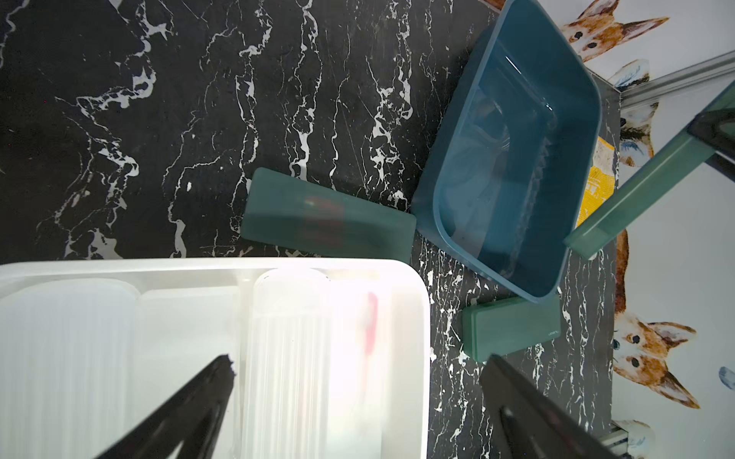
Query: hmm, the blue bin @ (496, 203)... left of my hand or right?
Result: right
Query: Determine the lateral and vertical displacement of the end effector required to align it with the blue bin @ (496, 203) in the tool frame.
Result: right: 218 mm; down: 70 mm
